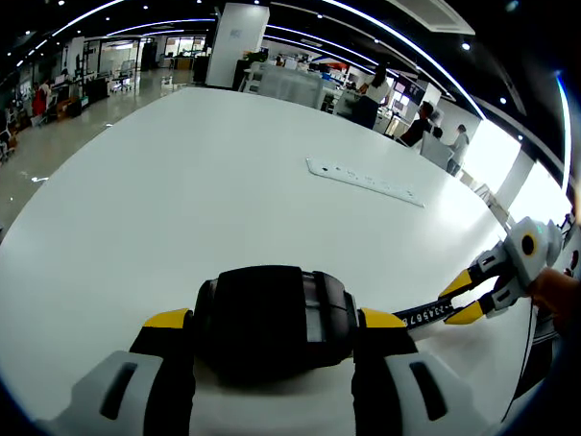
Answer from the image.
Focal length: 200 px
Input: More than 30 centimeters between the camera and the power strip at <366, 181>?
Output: yes
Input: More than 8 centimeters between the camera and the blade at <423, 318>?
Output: yes
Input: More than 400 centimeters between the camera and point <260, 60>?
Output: no
